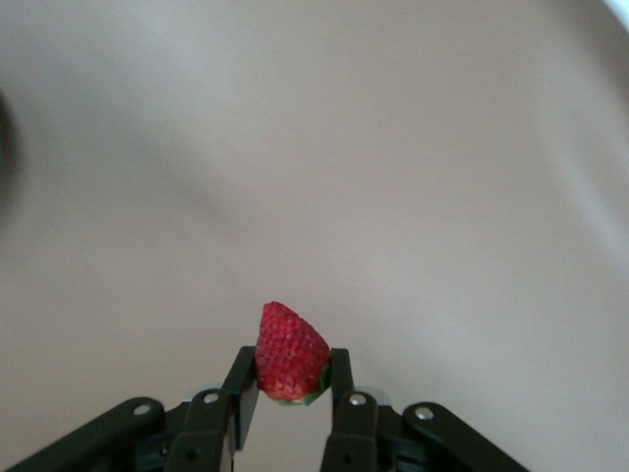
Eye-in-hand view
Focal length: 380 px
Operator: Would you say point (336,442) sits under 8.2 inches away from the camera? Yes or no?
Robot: yes
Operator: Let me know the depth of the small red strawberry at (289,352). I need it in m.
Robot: 0.144 meters
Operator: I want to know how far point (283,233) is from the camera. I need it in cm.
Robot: 33.6 centimeters
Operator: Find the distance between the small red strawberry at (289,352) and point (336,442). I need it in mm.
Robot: 56 millimeters
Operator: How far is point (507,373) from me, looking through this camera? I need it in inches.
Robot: 14.5 inches
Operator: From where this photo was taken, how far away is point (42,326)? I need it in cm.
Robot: 33.0 centimeters
